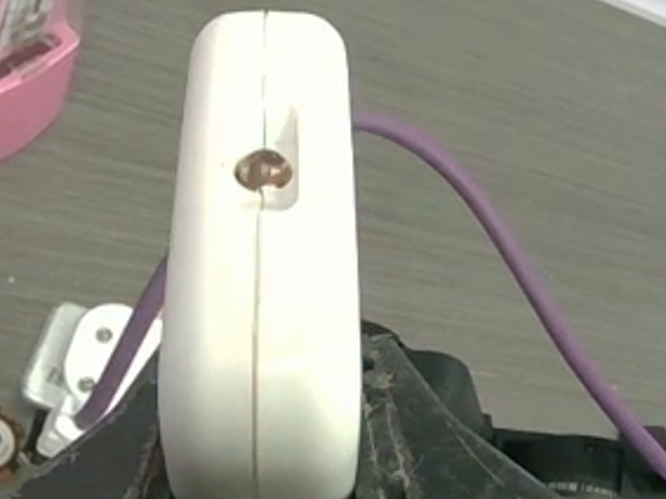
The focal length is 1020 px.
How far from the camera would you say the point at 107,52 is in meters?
0.646

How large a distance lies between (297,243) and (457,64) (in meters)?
0.754

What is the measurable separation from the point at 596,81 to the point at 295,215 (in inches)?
34.32

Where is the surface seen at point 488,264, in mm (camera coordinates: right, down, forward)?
(111, 11, 734)

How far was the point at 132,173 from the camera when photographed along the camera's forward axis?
613 mm

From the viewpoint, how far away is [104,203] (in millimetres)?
592

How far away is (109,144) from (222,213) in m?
0.539

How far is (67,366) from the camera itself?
34.8 cm

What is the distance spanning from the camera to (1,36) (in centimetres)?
50.2

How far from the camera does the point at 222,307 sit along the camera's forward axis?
8.9cm

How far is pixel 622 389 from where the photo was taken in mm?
746

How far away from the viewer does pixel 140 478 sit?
0.091m

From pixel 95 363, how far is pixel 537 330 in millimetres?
441

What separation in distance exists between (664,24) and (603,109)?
187 mm

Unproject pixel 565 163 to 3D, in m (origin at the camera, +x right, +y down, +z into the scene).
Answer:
(0.191, -0.071, 0.840)

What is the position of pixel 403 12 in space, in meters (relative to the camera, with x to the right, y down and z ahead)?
(0.057, -0.191, 0.819)

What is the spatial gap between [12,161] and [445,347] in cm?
30.0

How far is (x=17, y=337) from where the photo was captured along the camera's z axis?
528 mm
